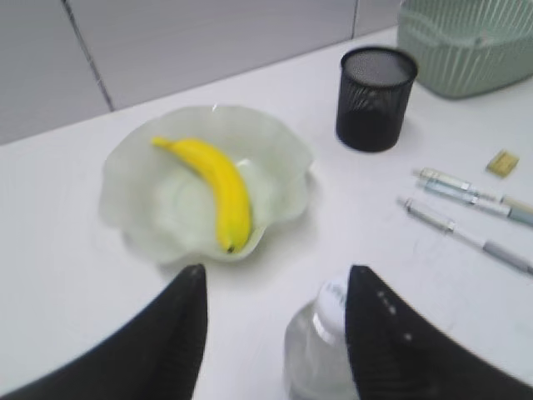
Is the banana at pixel (196, 153) rightward of where the gripper currently is?
Answer: no
How far do the fingertips need to slide left or right to match up with the yellow eraser at pixel (504, 162) (meters)?
Answer: 0.256 meters right
With depth held fixed, what translation aligns the gripper with the bottle at pixel (317, 372) (meters)?
Answer: 0.024 meters right / 0.095 meters down
How far does the arm still need to advance before the fingertips are even with the bottle at pixel (317, 372) (meters)?
Answer: around 0.068 meters
